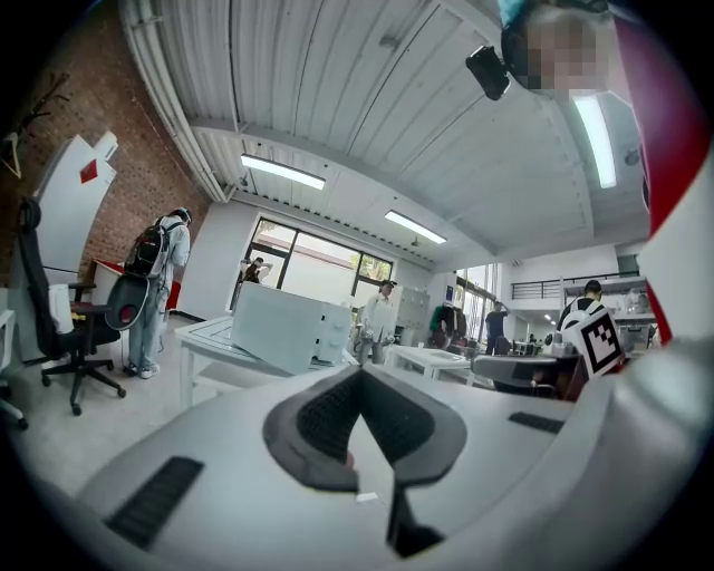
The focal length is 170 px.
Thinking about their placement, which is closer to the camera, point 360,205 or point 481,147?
point 481,147

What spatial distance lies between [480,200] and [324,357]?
272.4cm

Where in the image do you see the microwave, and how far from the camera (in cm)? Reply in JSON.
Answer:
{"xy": [283, 327], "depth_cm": 49.7}

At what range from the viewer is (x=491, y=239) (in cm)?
267.1

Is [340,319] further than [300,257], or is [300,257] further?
[300,257]

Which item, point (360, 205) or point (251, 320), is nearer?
point (251, 320)

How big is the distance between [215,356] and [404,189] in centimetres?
248.0

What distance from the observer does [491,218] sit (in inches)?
86.04

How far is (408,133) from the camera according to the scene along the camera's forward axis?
134.8 cm

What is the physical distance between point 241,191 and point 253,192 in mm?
312

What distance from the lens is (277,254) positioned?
3333 millimetres

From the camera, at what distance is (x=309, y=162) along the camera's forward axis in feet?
6.496

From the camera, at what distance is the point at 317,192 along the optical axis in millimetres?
2628

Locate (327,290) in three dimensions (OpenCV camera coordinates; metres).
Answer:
(-0.716, 0.096, 3.737)

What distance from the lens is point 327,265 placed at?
3.766 m

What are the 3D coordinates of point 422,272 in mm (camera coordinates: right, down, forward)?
(1738, -377, 4482)

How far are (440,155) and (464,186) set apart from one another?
59.4cm

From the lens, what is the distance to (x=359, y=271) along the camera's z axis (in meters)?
4.023
